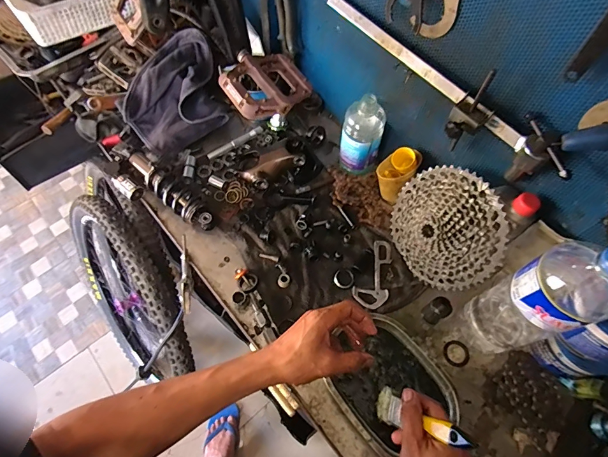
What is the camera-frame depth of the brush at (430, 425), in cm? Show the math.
Opposite edges: (378, 393), (474, 448)
True size parallel to the image plane ≈ 13.8 cm
Apparent size = √((474 − 378)² + (448 − 393)²) = 111 px
Focal length ≈ 370 px
Depth = focal length × true size / apparent size = 370 × 13.8 / 111 = 46.0 cm
